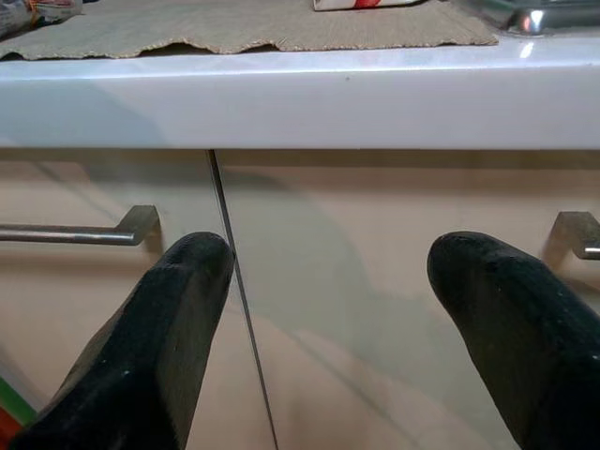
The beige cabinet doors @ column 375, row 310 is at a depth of 10.2 in.
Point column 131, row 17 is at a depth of 10.4 in.
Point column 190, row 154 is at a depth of 7.9 in.
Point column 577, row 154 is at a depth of 6.7 in.
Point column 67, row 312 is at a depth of 12.8 in.
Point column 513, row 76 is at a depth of 5.7 in.
